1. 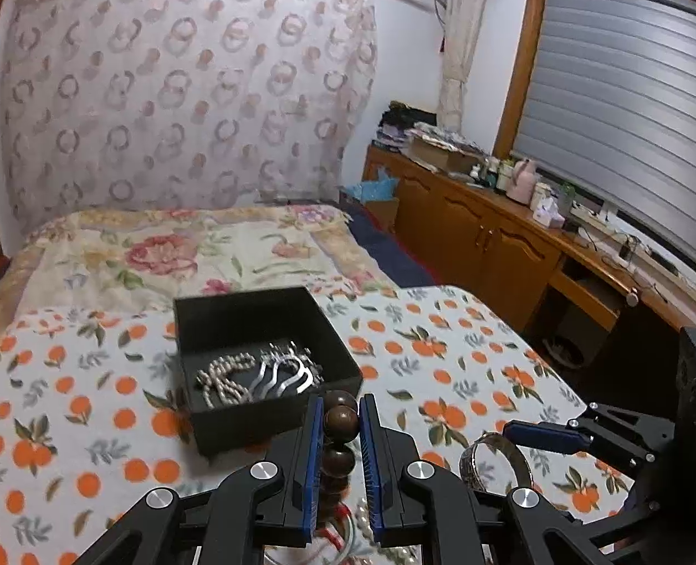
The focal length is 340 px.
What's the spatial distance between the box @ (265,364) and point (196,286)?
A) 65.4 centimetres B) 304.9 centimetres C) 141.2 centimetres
A) 65.4 centimetres
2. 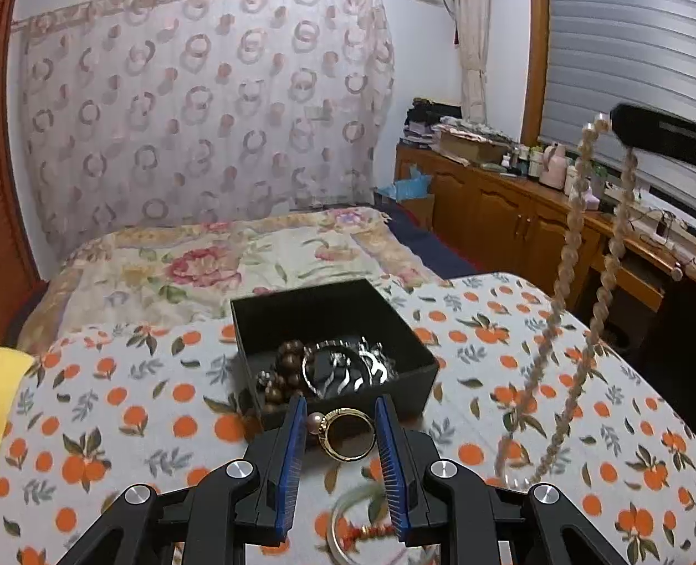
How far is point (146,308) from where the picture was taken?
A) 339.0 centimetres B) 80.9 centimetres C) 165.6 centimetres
B) 80.9 centimetres
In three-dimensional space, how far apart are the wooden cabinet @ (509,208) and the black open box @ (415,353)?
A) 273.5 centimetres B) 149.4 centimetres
B) 149.4 centimetres
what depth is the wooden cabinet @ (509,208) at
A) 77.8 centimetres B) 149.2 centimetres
B) 149.2 centimetres
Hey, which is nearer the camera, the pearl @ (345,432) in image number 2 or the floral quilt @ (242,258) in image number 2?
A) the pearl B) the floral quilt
A) the pearl
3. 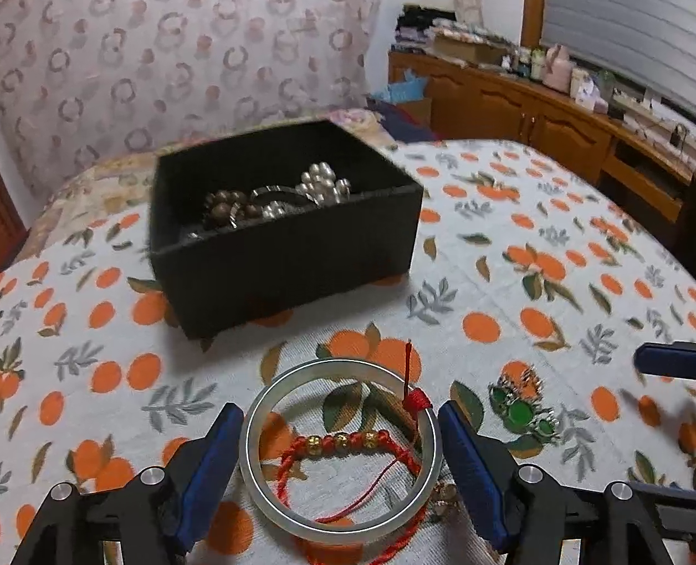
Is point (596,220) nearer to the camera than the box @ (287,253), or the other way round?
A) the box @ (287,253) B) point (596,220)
A) the box @ (287,253)
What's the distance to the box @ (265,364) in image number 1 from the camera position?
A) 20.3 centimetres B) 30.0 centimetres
B) 30.0 centimetres
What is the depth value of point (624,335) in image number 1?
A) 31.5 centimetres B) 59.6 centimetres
B) 59.6 centimetres
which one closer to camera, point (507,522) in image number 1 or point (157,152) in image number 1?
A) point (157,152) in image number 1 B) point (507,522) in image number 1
B) point (507,522) in image number 1
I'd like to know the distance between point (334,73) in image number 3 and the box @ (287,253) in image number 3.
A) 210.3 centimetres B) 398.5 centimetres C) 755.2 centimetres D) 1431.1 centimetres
A) 210.3 centimetres
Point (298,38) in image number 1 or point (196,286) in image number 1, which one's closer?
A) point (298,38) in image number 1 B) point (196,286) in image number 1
B) point (196,286) in image number 1
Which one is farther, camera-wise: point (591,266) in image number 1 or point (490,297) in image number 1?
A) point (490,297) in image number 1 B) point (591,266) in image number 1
A) point (490,297) in image number 1
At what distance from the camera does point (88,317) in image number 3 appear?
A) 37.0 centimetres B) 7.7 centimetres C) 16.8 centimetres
C) 16.8 centimetres
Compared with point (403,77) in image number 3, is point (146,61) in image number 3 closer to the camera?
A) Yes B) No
A) Yes
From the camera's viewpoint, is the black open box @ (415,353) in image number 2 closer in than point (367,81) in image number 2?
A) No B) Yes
B) Yes
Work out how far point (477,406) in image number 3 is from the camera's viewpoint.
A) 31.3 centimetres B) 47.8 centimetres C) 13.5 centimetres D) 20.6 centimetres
C) 13.5 centimetres
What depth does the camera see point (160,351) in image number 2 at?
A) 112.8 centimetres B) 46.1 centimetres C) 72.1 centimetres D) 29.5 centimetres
D) 29.5 centimetres
